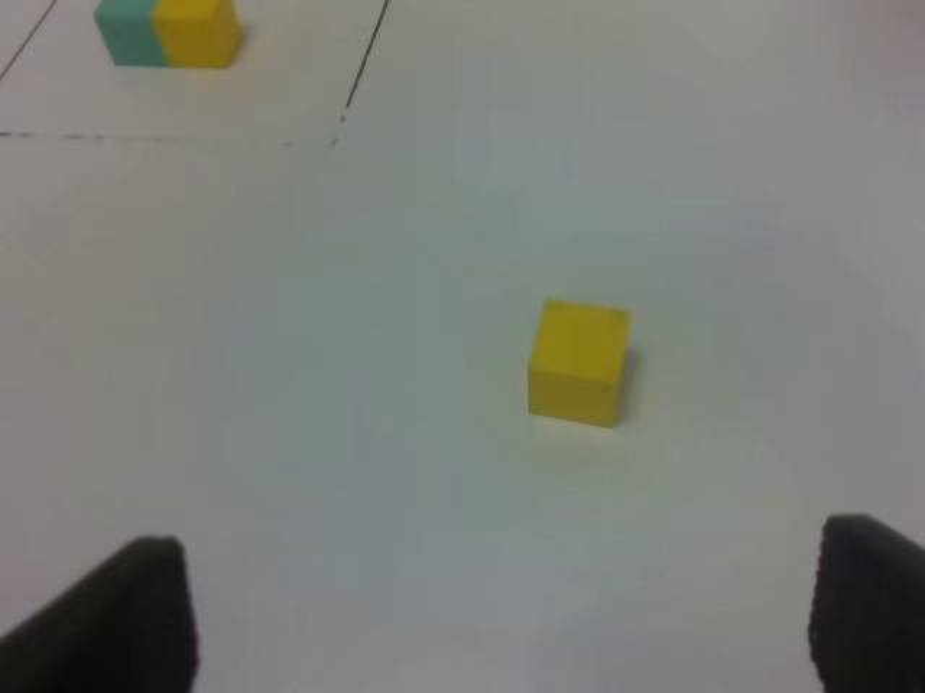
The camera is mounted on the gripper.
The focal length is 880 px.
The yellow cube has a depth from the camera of 15.3 inches.
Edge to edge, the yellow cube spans 1.6 inches.
